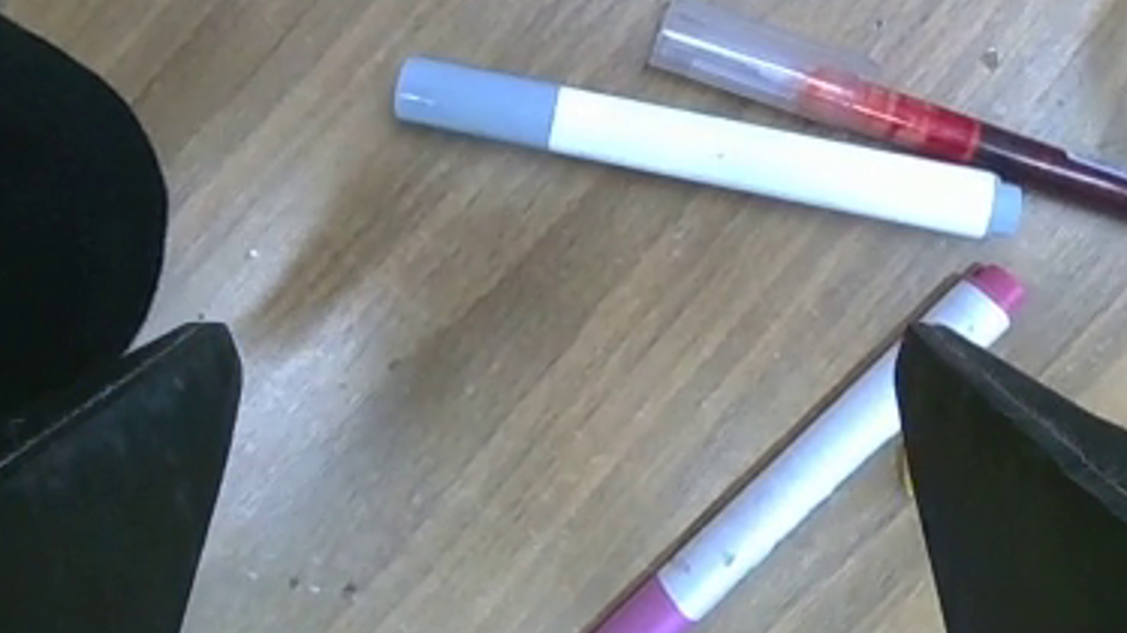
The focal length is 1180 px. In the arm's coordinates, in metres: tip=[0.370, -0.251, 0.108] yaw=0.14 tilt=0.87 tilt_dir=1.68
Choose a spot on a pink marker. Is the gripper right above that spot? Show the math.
Pink marker: at (763, 513)
Spot straight below the gripper: (565, 295)
Error right in the image ≈ 0.038 m
Error up in the image ≈ -0.043 m
Image right, in the arm's axes = (cos(yaw), sin(yaw)) = (cos(0.14), sin(0.14)) = (0.990, 0.140)
Image up, in the arm's axes = (-sin(yaw), cos(yaw)) = (-0.140, 0.990)
Move = error right × image right + error up × image up = 0.038 × (0.990, 0.140) + (-0.043) × (-0.140, 0.990) = (0.044, -0.037) m
Target = tip + move = (0.370, -0.251) + (0.044, -0.037) = (0.414, -0.288) m
Distance to move = √(0.044² + (-0.037)²) = 0.057 m
Lined up (within 0.02 m)? 0.057 ≥ 0.02, so no
